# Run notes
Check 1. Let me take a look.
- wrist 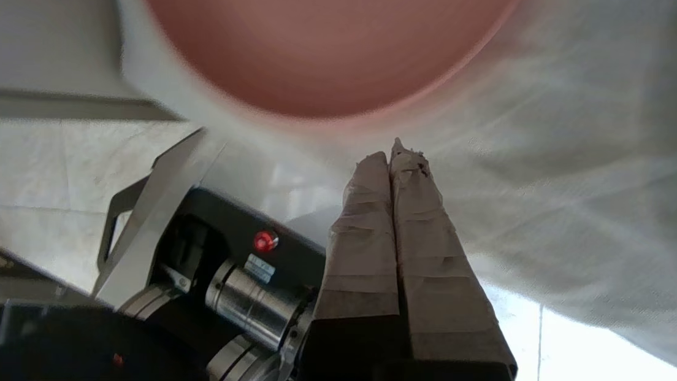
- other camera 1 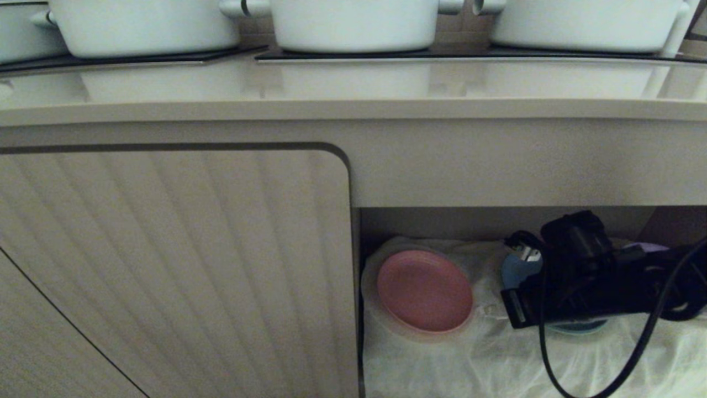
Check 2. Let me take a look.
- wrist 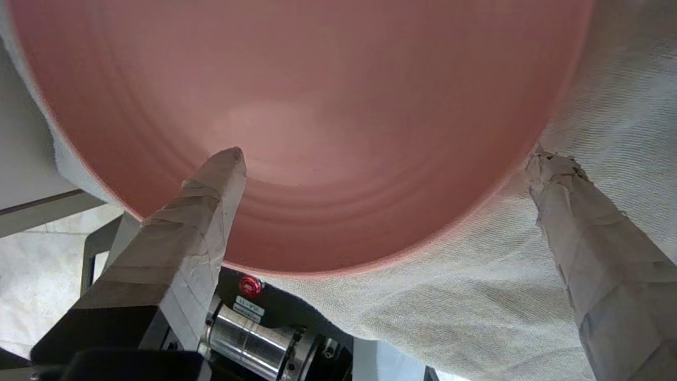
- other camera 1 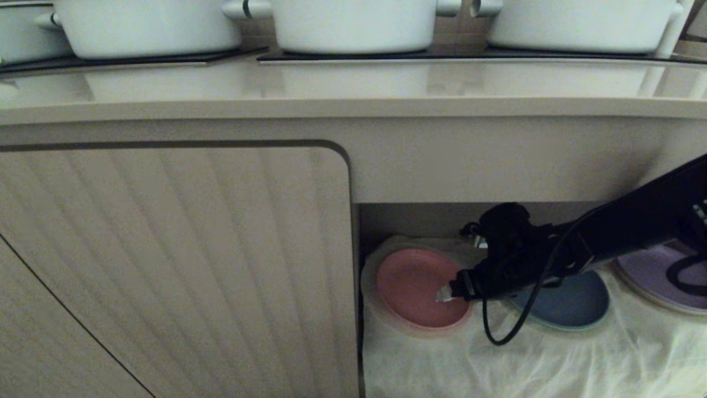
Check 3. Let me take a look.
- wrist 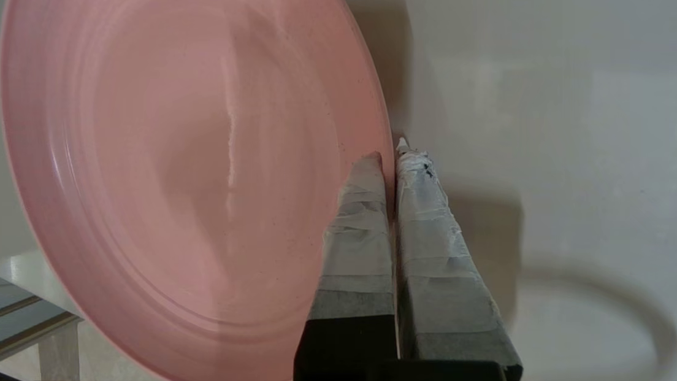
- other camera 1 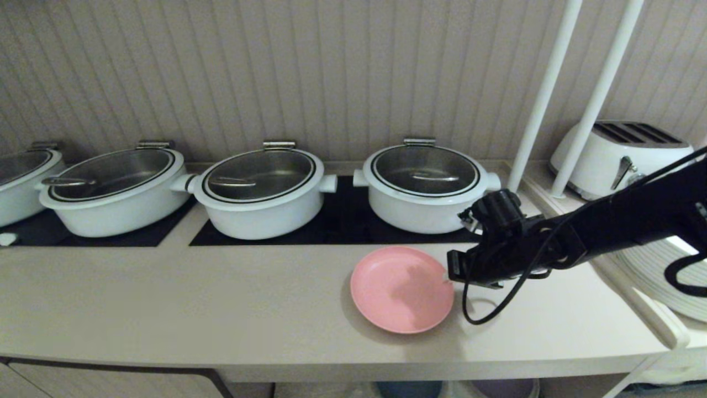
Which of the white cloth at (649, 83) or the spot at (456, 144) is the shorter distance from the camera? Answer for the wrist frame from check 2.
The white cloth at (649, 83) is the nearer one.

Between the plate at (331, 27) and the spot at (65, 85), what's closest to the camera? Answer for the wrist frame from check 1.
The plate at (331, 27), I think.

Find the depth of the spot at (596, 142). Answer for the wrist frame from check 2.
12.5 centimetres or so.

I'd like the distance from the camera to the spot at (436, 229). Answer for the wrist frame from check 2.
Maybe 14.6 centimetres.

